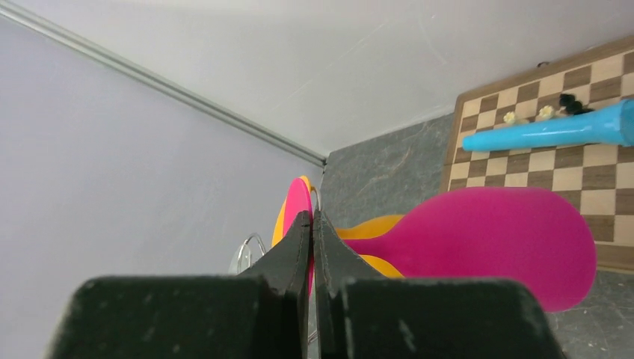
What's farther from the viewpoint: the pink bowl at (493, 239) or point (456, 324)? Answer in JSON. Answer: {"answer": "pink bowl at (493, 239)"}
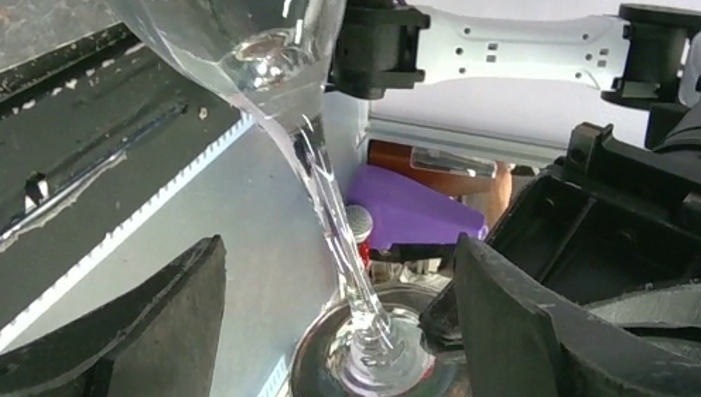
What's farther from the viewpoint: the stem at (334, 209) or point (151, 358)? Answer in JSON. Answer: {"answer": "stem at (334, 209)"}
